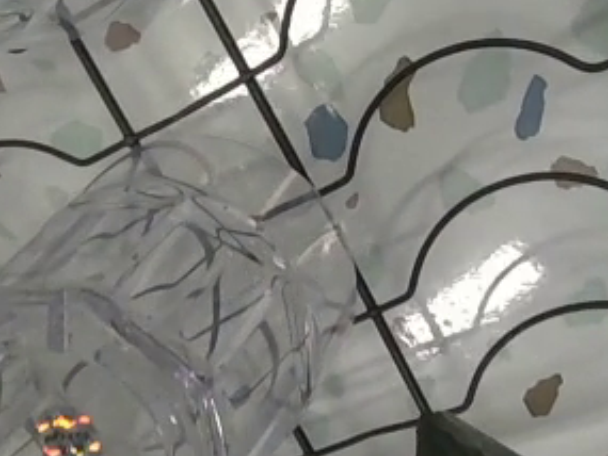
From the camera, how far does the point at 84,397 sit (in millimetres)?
146

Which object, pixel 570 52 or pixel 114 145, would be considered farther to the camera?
pixel 114 145

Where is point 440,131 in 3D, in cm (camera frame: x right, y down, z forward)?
(3.6, -2.5, 22.7)

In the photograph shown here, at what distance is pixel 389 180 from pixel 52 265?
0.107 m

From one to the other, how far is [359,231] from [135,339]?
0.110 metres

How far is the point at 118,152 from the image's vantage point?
249 mm

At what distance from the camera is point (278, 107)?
234 millimetres

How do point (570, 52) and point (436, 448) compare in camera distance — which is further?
point (570, 52)

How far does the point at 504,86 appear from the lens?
0.219m

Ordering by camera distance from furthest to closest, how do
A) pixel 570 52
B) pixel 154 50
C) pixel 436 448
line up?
pixel 154 50
pixel 570 52
pixel 436 448

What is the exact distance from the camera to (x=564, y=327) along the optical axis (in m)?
0.237

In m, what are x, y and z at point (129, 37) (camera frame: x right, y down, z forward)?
(-0.050, -0.054, 0.238)

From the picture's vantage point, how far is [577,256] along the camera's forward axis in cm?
22.9

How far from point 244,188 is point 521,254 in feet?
0.254

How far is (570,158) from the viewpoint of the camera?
0.221 m

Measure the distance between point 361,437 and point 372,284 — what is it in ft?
0.174

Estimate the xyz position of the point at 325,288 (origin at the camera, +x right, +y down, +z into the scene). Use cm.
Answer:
(0.5, 1.7, 22.6)

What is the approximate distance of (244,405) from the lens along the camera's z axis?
15.5cm

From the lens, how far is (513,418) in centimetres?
24.9

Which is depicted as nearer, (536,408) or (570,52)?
(570,52)

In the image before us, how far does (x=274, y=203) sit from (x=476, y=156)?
55 mm

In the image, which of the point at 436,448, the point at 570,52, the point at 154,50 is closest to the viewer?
the point at 436,448

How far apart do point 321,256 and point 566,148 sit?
2.70 inches
